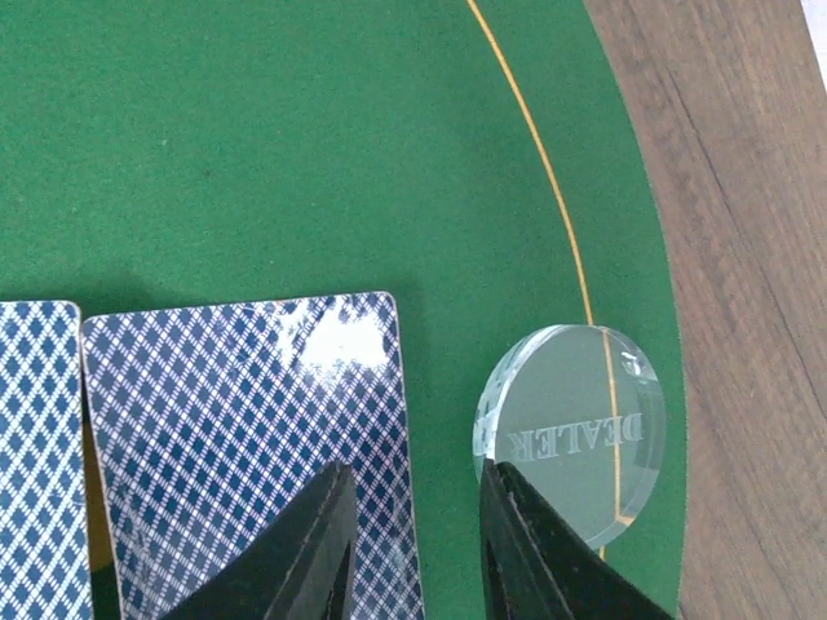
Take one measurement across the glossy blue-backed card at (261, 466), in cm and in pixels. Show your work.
Actual span ~ 5.7 cm
Edges: (103, 480), (407, 454)
Apparent span = sqrt((407 - 103)**2 + (480 - 454)**2) = 305 px
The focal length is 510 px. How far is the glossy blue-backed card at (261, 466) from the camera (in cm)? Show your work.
Depth = focal length * actual span / apparent span = 510 * 5.7 / 305 = 9.5 cm
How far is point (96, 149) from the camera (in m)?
0.093
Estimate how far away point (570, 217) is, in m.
0.143
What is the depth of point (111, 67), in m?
0.094
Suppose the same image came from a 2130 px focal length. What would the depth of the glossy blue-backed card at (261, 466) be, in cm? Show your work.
Depth = focal length * actual span / apparent span = 2130 * 5.7 / 305 = 39.8 cm
